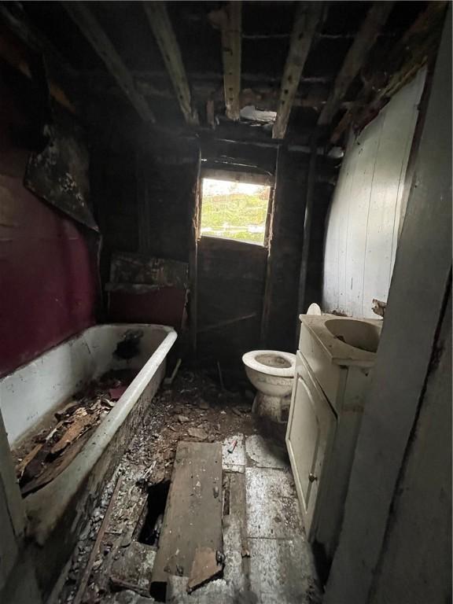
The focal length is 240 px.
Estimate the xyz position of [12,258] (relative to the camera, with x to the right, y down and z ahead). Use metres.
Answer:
(-1.33, -0.27, 1.52)

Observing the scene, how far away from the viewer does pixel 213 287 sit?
2.69 m

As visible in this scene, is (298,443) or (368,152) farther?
(368,152)

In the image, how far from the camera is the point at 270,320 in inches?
107

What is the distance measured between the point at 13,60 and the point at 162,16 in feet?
3.43

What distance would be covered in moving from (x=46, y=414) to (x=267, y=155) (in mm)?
2856

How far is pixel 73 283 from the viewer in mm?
2111

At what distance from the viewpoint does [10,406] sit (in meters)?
1.44

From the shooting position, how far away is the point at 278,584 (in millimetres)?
1033

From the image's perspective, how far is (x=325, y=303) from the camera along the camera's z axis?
2.37 m

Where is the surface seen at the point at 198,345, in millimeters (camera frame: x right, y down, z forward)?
(-320, 500, 2799)

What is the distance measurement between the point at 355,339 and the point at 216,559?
123 cm

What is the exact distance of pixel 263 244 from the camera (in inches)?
105

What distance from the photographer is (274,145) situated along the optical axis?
2355 millimetres

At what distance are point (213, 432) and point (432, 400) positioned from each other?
5.60ft

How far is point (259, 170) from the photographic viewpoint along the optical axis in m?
2.45

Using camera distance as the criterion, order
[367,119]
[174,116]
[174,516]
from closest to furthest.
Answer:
[174,516] → [367,119] → [174,116]

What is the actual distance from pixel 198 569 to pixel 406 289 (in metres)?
1.38

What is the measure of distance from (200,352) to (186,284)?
2.68 ft

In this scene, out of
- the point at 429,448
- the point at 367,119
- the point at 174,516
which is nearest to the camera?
the point at 429,448

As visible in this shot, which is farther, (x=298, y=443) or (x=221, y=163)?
(x=221, y=163)

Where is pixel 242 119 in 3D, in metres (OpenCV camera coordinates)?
(0.14, -1.61, 2.16)
